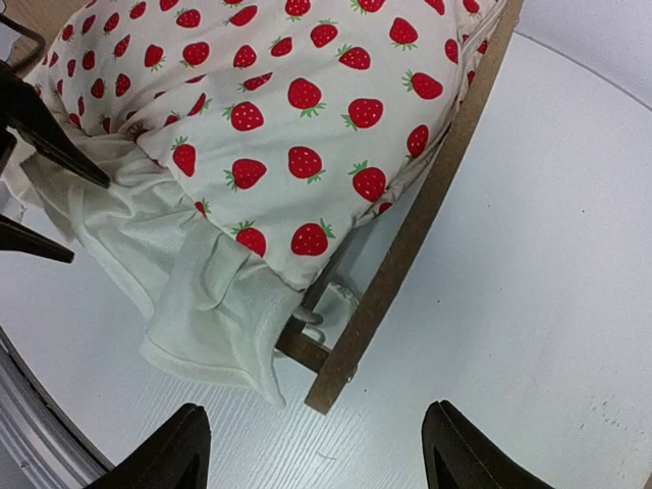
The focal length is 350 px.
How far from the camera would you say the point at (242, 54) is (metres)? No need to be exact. 0.18 metres
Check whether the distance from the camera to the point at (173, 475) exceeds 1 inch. yes
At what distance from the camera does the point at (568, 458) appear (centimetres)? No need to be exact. 23 centimetres
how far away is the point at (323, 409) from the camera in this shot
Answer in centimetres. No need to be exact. 14 centimetres
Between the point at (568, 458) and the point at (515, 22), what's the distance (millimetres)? 372 millimetres
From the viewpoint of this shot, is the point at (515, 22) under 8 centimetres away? no
